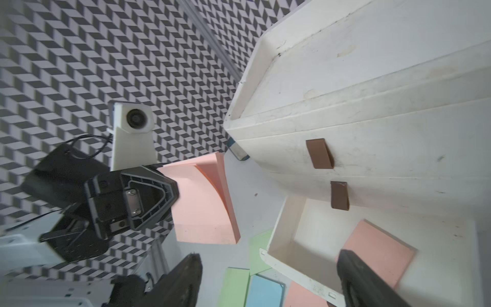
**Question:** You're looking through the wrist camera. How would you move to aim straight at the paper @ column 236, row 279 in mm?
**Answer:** left: 45mm and down: 299mm

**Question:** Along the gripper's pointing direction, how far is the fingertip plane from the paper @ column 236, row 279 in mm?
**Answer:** 162mm

